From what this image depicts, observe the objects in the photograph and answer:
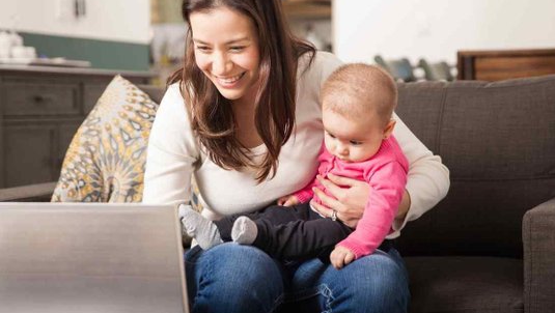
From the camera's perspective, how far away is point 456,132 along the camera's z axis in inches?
91.6

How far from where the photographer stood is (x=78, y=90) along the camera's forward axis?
4177 mm

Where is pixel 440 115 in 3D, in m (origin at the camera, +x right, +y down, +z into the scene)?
(0.42, -0.11, 2.36)

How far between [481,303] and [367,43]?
624 centimetres

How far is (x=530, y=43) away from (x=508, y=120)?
530 cm

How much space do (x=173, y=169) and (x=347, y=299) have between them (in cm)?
45

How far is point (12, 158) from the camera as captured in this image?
381 cm

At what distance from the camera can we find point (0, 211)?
1335mm

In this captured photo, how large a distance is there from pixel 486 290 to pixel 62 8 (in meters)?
3.62

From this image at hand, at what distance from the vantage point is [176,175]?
1.86 metres

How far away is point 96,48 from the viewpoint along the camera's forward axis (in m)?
5.36

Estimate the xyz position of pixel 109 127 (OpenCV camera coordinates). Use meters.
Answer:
(-0.43, -0.07, 2.36)

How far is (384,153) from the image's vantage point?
1.79 metres

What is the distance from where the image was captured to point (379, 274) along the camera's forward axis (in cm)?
165

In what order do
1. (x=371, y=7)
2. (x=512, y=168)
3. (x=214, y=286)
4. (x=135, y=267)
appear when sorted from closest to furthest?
(x=135, y=267) → (x=214, y=286) → (x=512, y=168) → (x=371, y=7)

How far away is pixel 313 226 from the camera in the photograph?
1.75 meters

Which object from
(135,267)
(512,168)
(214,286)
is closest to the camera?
(135,267)

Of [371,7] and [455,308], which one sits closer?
[455,308]

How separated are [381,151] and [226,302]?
16.9 inches

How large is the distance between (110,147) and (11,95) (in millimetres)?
1581

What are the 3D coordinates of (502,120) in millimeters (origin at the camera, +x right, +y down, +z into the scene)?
(564, -90, 2301)

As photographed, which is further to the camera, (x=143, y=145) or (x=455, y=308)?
(x=143, y=145)

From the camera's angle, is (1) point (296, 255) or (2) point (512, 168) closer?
(1) point (296, 255)
